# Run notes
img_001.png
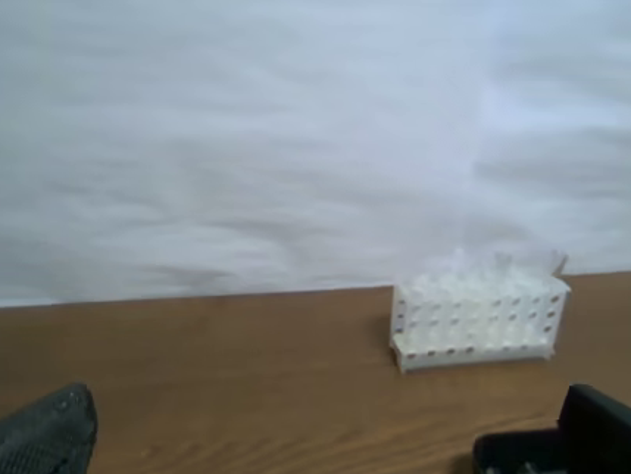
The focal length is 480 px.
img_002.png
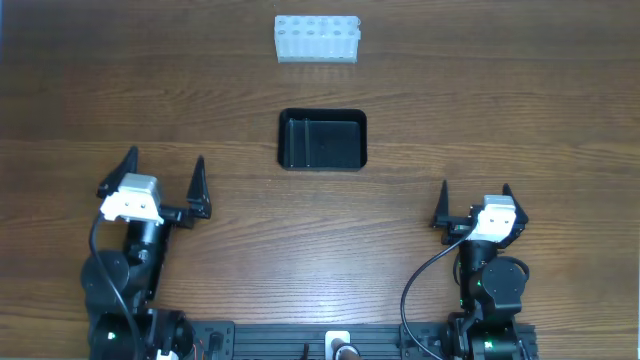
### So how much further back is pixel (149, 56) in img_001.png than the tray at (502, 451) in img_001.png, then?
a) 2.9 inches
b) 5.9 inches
b) 5.9 inches

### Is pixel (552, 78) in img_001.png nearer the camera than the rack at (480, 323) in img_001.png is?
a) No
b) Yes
a) No

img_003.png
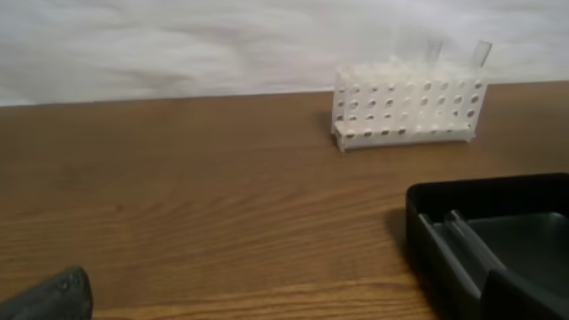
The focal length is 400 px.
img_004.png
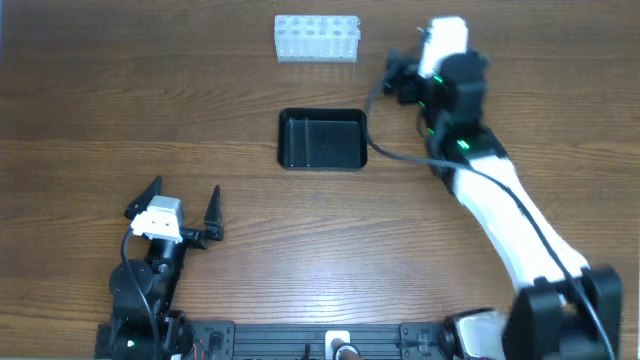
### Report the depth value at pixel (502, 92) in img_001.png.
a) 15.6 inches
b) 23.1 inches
b) 23.1 inches

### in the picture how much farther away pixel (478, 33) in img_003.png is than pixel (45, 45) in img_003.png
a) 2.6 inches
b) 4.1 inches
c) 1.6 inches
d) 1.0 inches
b) 4.1 inches

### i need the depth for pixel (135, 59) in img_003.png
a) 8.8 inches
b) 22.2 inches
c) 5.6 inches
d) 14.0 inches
b) 22.2 inches

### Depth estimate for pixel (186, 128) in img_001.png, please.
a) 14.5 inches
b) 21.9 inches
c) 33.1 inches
b) 21.9 inches

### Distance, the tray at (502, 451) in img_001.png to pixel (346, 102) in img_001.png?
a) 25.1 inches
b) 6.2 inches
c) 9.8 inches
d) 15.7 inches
d) 15.7 inches

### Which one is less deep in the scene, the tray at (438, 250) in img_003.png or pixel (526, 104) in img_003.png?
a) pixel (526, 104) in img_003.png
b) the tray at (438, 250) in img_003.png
b) the tray at (438, 250) in img_003.png

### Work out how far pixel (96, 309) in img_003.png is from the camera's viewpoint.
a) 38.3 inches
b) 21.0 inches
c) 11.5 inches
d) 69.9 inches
c) 11.5 inches

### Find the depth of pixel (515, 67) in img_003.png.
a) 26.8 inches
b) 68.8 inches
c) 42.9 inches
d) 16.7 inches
a) 26.8 inches

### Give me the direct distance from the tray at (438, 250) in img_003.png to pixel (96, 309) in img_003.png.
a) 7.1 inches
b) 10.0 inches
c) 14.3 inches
b) 10.0 inches

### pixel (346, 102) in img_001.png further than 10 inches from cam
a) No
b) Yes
b) Yes

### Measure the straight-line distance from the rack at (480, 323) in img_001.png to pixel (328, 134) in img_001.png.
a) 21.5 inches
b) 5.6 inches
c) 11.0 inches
c) 11.0 inches

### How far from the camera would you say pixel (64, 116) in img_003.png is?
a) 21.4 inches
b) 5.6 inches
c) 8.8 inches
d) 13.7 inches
a) 21.4 inches

